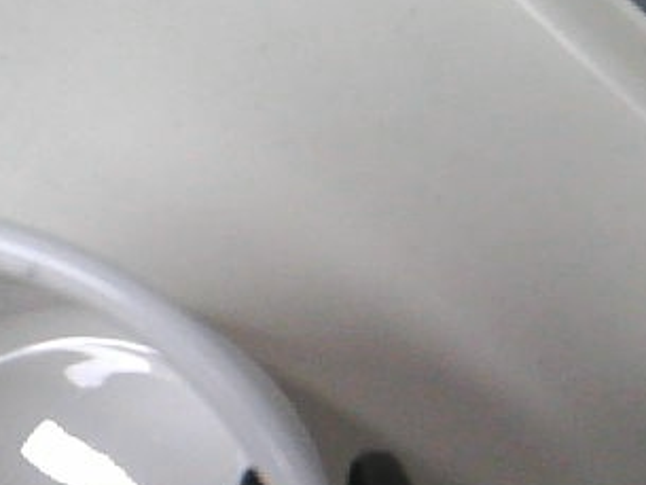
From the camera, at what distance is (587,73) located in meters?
0.199

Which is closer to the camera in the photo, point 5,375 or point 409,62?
point 5,375

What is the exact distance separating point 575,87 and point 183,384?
0.093 metres

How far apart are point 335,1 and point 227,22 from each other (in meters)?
0.021

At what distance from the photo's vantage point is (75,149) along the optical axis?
19.3cm

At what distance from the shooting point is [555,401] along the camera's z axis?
0.189 metres

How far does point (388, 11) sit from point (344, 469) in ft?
0.283

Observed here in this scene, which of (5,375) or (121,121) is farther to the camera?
(121,121)

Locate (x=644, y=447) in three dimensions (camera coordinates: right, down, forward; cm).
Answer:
(5.8, 3.7, 18.8)

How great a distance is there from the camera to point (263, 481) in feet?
0.364

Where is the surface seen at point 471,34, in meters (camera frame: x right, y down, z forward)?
(0.028, -0.040, 0.200)

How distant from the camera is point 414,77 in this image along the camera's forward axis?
0.198 metres

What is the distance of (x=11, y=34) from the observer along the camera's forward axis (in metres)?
0.196

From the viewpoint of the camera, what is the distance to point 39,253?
0.106m

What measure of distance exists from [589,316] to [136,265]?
8.4 cm

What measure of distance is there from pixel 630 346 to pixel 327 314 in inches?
2.19

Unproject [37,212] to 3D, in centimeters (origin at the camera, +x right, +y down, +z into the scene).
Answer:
(-5.2, -0.5, 19.1)

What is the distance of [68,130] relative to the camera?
7.63 inches

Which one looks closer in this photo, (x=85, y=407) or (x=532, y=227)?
(x=85, y=407)

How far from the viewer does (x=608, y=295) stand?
19.3 cm
